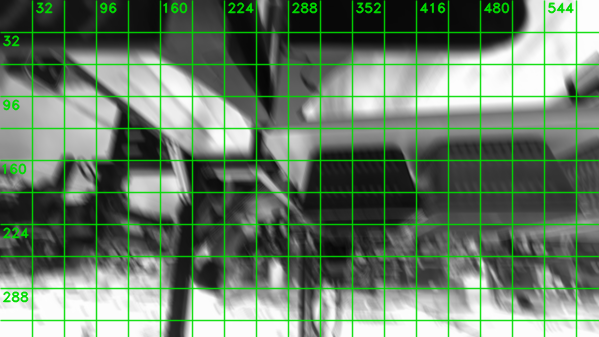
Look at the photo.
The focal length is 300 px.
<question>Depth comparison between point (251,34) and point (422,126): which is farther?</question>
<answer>Farther: point (422,126)</answer>
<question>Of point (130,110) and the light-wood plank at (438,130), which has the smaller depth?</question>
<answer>The light-wood plank at (438,130), I think.</answer>
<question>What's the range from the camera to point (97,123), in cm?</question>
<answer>254.8 cm.</answer>
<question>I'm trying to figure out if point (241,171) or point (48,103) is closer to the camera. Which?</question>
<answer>Going with point (241,171).</answer>
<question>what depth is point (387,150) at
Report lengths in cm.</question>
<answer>29.7 cm.</answer>
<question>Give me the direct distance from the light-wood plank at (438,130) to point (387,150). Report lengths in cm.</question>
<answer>About 5.0 cm, straight-line.</answer>
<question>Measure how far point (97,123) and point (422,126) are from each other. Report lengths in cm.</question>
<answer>The distance is about 293.1 cm.</answer>
